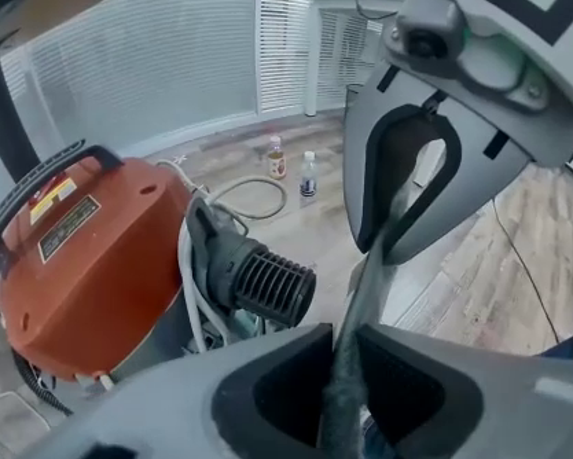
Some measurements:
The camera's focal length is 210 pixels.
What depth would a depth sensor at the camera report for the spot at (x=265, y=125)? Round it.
48 in
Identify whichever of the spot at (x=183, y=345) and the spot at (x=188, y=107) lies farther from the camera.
The spot at (x=188, y=107)
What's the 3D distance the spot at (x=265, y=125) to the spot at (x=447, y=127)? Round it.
51 in
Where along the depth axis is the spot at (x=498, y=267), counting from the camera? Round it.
20 in
